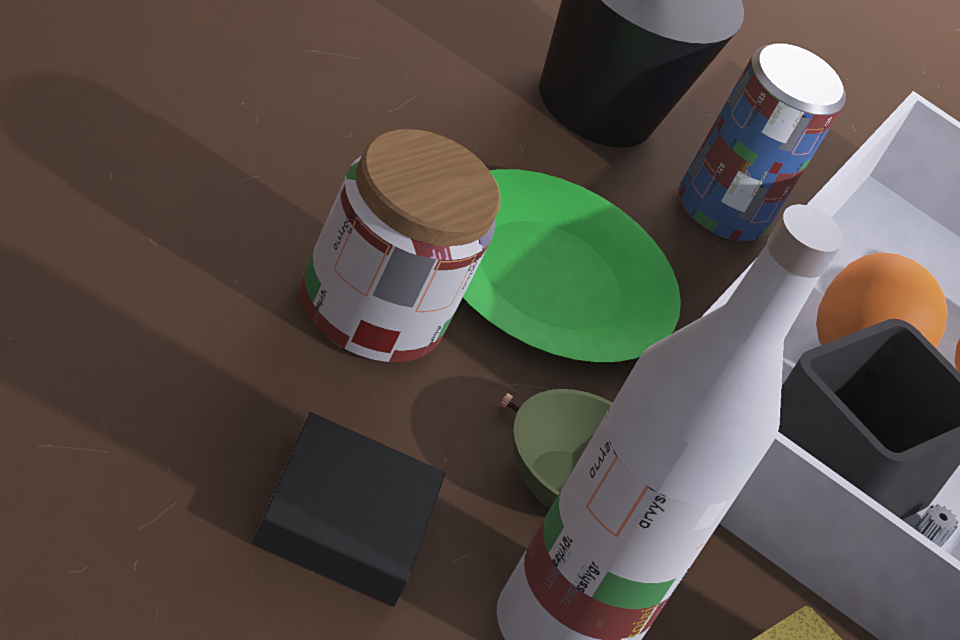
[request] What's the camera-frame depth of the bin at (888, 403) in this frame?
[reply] approximately 4.7 feet
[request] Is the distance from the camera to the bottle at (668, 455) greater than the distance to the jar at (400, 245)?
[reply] no
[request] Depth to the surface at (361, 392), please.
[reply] approximately 4.4 feet
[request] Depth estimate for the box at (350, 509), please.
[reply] approximately 4.0 feet
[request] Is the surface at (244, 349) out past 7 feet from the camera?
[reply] no
